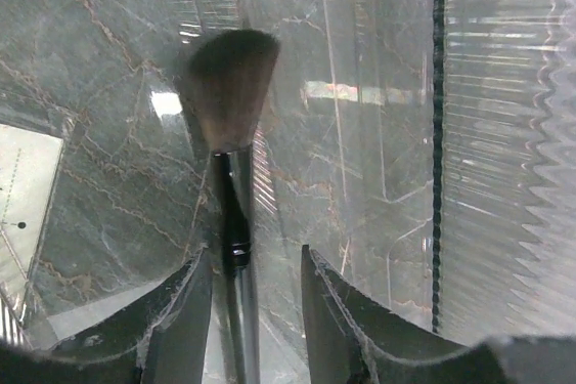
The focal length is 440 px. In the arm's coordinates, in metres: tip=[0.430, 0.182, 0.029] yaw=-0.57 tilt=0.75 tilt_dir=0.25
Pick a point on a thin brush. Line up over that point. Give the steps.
Thin brush: at (230, 73)
Going straight down, the gripper lands at: (235, 243)
Offset right in the picture ≈ -0.001 m
Offset up in the picture ≈ 0.060 m
Picture right, in the arm's axes = (cos(yaw), sin(yaw)) = (cos(-0.57), sin(-0.57)) = (0.842, -0.540)
Picture up, in the arm's axes = (-sin(yaw), cos(yaw)) = (0.540, 0.842)
Move = offset right · picture right + offset up · picture up = -0.001 · (0.842, -0.540) + 0.060 · (0.540, 0.842) = (0.032, 0.051) m
New position = tip + move = (0.430, 0.182) + (0.032, 0.051) = (0.462, 0.233) m
Distance to move = √(0.032² + 0.051²) = 0.060 m
Lined up before the move (within 0.02 m)? 0.060 ≥ 0.02, so no
